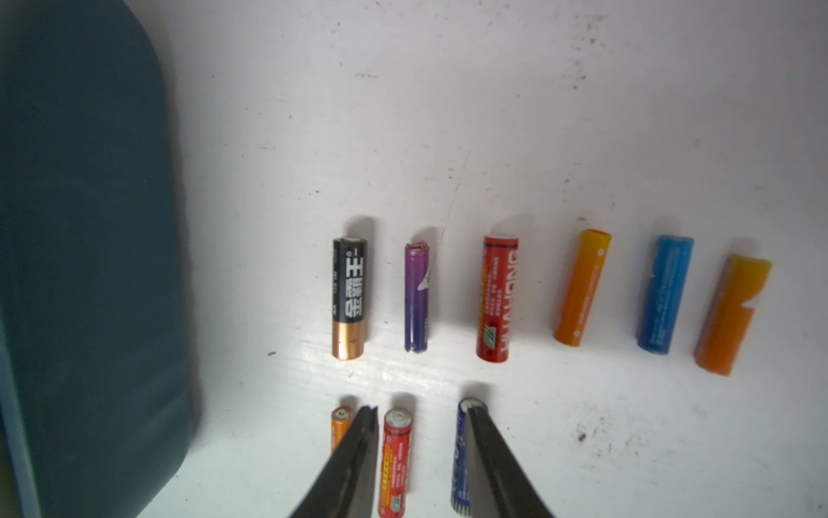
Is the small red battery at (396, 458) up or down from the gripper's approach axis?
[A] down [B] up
A
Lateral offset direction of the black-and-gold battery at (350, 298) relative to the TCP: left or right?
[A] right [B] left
B
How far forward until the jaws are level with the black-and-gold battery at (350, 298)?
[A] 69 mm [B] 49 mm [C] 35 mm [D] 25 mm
C
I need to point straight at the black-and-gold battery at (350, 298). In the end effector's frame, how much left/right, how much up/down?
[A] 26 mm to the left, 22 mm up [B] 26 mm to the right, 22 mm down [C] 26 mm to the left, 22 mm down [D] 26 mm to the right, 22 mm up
A
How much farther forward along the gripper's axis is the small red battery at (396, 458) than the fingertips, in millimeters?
15 mm
